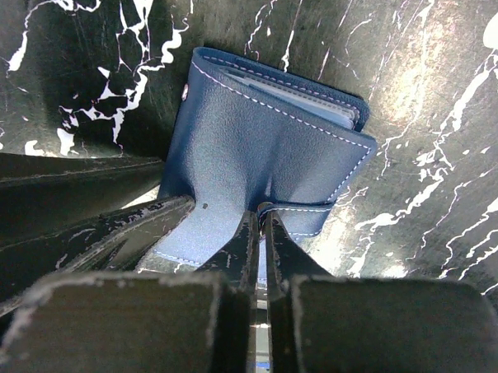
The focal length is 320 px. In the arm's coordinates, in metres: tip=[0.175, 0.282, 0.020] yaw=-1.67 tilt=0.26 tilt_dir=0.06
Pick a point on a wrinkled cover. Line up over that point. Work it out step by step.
Wrinkled cover: pixel (248, 148)
Going straight down, the gripper lands at: (265, 196)
Error right in the image ≈ -0.005 m
Error up in the image ≈ 0.039 m
Image right, in the arm's axes = (cos(yaw), sin(yaw)) = (cos(-1.67), sin(-1.67)) = (-0.099, -0.995)
Image up, in the arm's axes = (-sin(yaw), cos(yaw)) = (0.995, -0.099)
Move = error right × image right + error up × image up = -0.005 × (-0.099, -0.995) + 0.039 × (0.995, -0.099) = (0.039, 0.001) m
Goal = tip + move = (0.175, 0.282) + (0.039, 0.001) = (0.214, 0.283) m
Distance to move = √(0.039² + 0.001²) = 0.039 m
Already lined up (within 0.02 m)? 0.039 ≥ 0.02, so no
